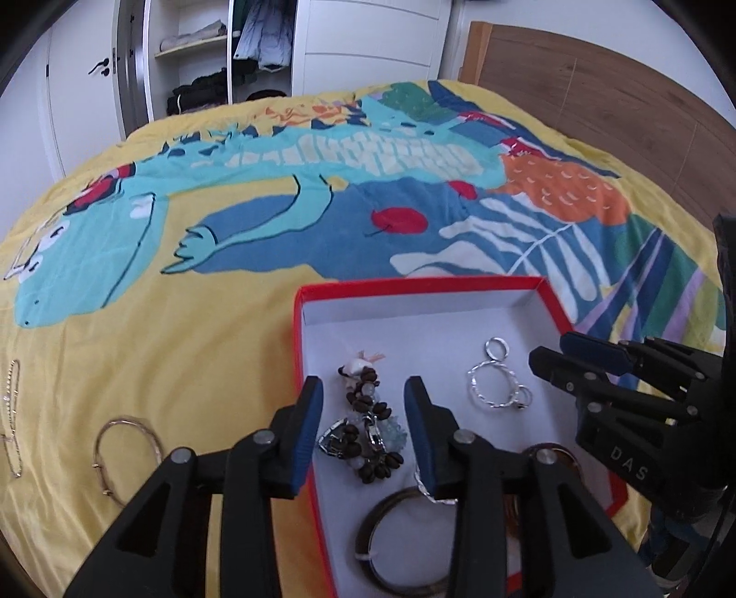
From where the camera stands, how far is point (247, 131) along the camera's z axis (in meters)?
0.479

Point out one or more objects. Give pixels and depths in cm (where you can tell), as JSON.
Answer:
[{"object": "wooden headboard", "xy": [598, 106]}, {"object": "bright dinosaur-print cover", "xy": [322, 193], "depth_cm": 31.6}, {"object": "brown bead bracelet", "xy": [364, 428]}, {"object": "chain", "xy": [12, 414]}, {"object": "open white wardrobe", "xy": [221, 60]}, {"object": "red box", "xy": [304, 295], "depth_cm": 17.7}]

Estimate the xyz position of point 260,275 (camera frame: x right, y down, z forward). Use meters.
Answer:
(-0.088, -0.029, 0.225)

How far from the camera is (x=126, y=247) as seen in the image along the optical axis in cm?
24.2

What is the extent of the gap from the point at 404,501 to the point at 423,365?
0.306 ft

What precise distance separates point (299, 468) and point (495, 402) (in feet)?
0.512

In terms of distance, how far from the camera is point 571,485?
49 mm

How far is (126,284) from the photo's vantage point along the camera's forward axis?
208 mm

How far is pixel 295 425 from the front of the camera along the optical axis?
85 mm

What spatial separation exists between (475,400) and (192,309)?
22.7 centimetres

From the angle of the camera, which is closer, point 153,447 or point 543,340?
point 153,447

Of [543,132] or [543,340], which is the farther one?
[543,132]

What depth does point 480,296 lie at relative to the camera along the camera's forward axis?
0.695 ft

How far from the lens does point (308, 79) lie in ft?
3.038

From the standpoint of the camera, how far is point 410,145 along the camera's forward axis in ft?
1.534

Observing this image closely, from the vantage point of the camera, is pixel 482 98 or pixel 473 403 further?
pixel 482 98

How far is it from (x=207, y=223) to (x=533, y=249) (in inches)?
14.93

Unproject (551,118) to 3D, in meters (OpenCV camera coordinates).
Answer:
(0.630, -0.645, 0.629)
